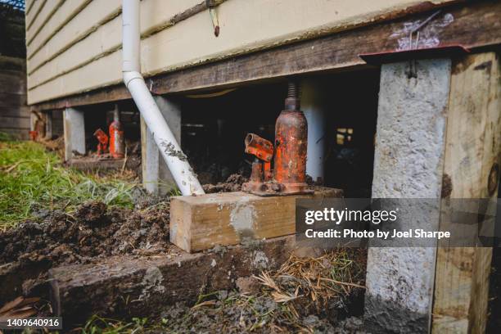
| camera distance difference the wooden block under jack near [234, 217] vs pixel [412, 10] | 0.160 m |
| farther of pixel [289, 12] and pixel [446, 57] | pixel [289, 12] |
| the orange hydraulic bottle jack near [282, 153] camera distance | 1.001 m |
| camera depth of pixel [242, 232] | 0.941 m |
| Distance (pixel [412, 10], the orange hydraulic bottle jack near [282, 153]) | 0.381 m |
